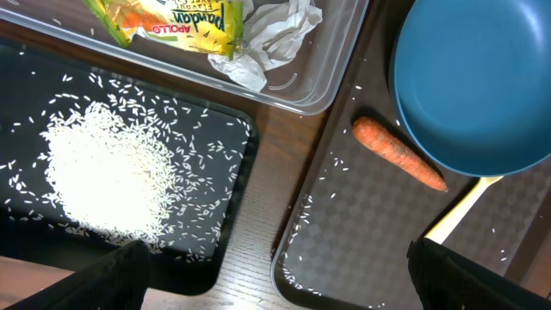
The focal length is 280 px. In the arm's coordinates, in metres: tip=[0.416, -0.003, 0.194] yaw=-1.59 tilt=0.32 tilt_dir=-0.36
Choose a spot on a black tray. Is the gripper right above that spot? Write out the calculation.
Black tray: at (39, 244)
Spot straight below the gripper: (255, 158)
Error right in the picture ≈ -0.216 m
Error up in the picture ≈ -0.084 m
Picture right, in the arm's axes = (cos(yaw), sin(yaw)) = (cos(-1.59), sin(-1.59)) = (-0.019, -1.000)
Picture up, in the arm's axes = (-sin(yaw), cos(yaw)) = (1.000, -0.019)
Move = error right * picture right + error up * picture up = -0.216 * (-0.019, -1.000) + (-0.084) * (1.000, -0.019) = (-0.080, 0.218) m
Target = tip + move = (0.416, -0.003) + (-0.080, 0.218) = (0.336, 0.215) m
Length of the move = sqrt((-0.080)^2 + 0.218^2) = 0.232 m
Lined up (within 0.02 m)? 0.232 >= 0.02, so no
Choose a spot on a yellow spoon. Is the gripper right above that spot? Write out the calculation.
Yellow spoon: at (448, 223)
Spot straight below the gripper: (255, 158)
Error right in the picture ≈ 0.218 m
Error up in the picture ≈ -0.075 m
Picture right, in the arm's axes = (cos(yaw), sin(yaw)) = (cos(-1.59), sin(-1.59)) = (-0.019, -1.000)
Picture up, in the arm's axes = (-sin(yaw), cos(yaw)) = (1.000, -0.019)
Move = error right * picture right + error up * picture up = 0.218 * (-0.019, -1.000) + (-0.075) * (1.000, -0.019) = (-0.079, -0.217) m
Target = tip + move = (0.416, -0.003) + (-0.079, -0.217) = (0.337, -0.220) m
Length of the move = sqrt((-0.079)^2 + (-0.217)^2) = 0.231 m
Lined up (within 0.02 m)? 0.231 >= 0.02, so no
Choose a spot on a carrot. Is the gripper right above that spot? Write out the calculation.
Carrot: at (372, 134)
Spot straight below the gripper: (255, 158)
Error right in the picture ≈ 0.112 m
Error up in the picture ≈ 0.027 m
Picture right, in the arm's axes = (cos(yaw), sin(yaw)) = (cos(-1.59), sin(-1.59)) = (-0.019, -1.000)
Picture up, in the arm's axes = (-sin(yaw), cos(yaw)) = (1.000, -0.019)
Move = error right * picture right + error up * picture up = 0.112 * (-0.019, -1.000) + 0.027 * (1.000, -0.019) = (0.025, -0.113) m
Target = tip + move = (0.416, -0.003) + (0.025, -0.113) = (0.441, -0.116) m
Length of the move = sqrt(0.025^2 + (-0.113)^2) = 0.116 m
Lined up (within 0.02 m)? 0.116 >= 0.02, so no
